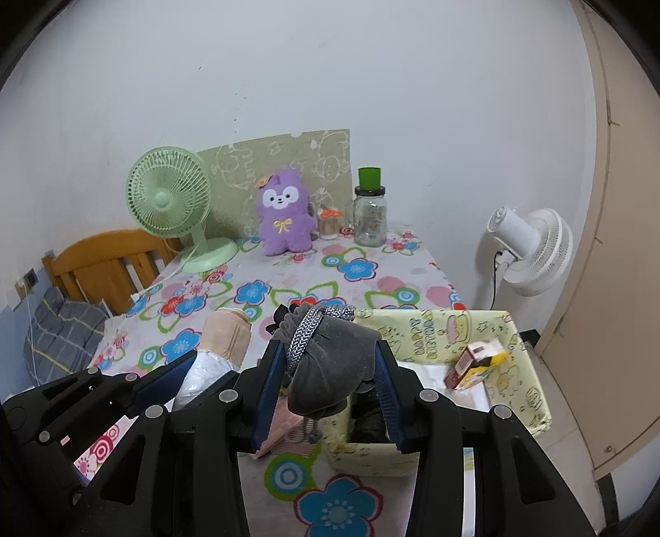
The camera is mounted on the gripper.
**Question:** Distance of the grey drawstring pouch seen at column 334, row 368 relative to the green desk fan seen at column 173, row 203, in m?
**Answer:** 0.510 m.

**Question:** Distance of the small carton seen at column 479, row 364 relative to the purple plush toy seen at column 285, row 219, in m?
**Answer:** 0.500 m.

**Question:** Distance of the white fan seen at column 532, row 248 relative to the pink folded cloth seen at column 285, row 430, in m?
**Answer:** 0.742 m.

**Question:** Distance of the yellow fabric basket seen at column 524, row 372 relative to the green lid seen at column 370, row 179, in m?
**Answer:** 0.477 m.

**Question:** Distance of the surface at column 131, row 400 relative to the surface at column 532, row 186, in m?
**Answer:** 1.053 m.

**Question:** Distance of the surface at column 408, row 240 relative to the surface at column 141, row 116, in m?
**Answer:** 0.873 m.

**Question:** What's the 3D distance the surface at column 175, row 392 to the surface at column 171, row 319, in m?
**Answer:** 0.398 m.

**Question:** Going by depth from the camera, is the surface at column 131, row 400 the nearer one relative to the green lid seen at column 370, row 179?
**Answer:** Yes.

